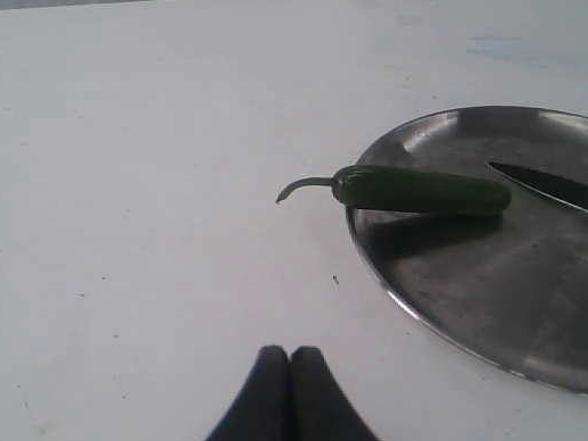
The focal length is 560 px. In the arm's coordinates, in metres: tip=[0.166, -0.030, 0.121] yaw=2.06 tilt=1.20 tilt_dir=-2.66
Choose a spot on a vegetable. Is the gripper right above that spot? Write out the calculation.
Vegetable: at (421, 192)
Going straight down, the gripper lands: below the image
Gap right in the image ≈ 0.081 m
Gap up in the image ≈ 0.191 m
Image right, in the arm's axes = (cos(yaw), sin(yaw)) = (cos(2.06), sin(2.06)) = (-0.470, 0.883)
Image up, in the arm's axes = (-sin(yaw), cos(yaw)) = (-0.883, -0.470)
Move = gap right * image right + gap up * image up = 0.081 * (-0.470, 0.883) + 0.191 * (-0.883, -0.470) = (-0.207, -0.018) m
Goal = tip + move = (0.166, -0.030) + (-0.207, -0.018) = (-0.041, -0.048) m
Distance to move = sqrt((-0.207)^2 + (-0.018)^2) = 0.208 m
Lined up (within 0.02 m)? 0.208 >= 0.02, so no
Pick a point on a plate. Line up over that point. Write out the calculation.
Plate: at (512, 299)
Going straight down, the gripper lands: below the image
Gap right in the image ≈ 0.121 m
Gap up in the image ≈ 0.129 m
Image right, in the arm's axes = (cos(yaw), sin(yaw)) = (cos(2.06), sin(2.06)) = (-0.470, 0.883)
Image up, in the arm's axes = (-sin(yaw), cos(yaw)) = (-0.883, -0.470)
Move = gap right * image right + gap up * image up = 0.121 * (-0.470, 0.883) + 0.129 * (-0.883, -0.470) = (-0.171, 0.046) m
Goal = tip + move = (0.166, -0.030) + (-0.171, 0.046) = (-0.005, 0.016) m
Distance to move = sqrt((-0.171)^2 + 0.046^2) = 0.177 m
Already lined up (within 0.02 m)? 0.177 >= 0.02, so no
